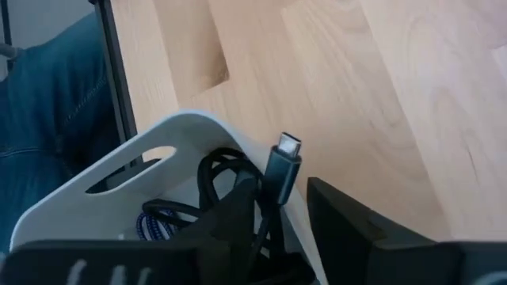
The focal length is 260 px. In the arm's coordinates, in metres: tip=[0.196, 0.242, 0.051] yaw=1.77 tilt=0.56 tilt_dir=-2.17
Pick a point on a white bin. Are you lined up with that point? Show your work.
White bin: pixel (182, 135)
Going straight down, the gripper lands at: (279, 187)
Gap right in the picture ≈ -0.040 m
Gap up in the picture ≈ 0.022 m
Picture right, in the arm's axes = (cos(yaw), sin(yaw)) = (cos(1.77), sin(1.77)) = (-0.198, 0.980)
Picture up, in the arm's axes = (-sin(yaw), cos(yaw)) = (-0.980, -0.198)
Move = gap right * picture right + gap up * picture up = -0.040 * (-0.198, 0.980) + 0.022 * (-0.980, -0.198) = (-0.014, -0.044) m
Target = tip + move = (0.196, 0.242) + (-0.014, -0.044) = (0.182, 0.198) m
Distance to move = sqrt((-0.014)^2 + (-0.044)^2) = 0.046 m
Lined up (within 0.02 m)? 0.046 >= 0.02, so no
